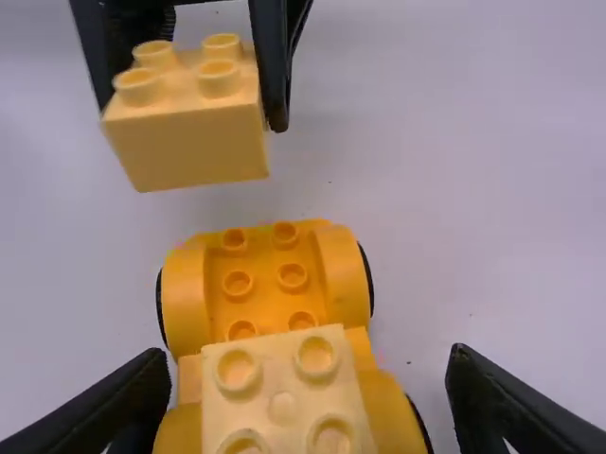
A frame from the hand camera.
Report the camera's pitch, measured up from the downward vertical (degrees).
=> 40°.
